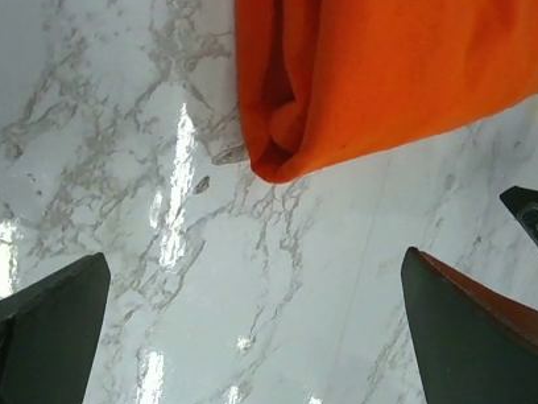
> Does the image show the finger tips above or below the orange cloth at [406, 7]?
below
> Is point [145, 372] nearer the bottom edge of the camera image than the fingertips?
yes
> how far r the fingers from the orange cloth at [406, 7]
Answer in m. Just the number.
0.104
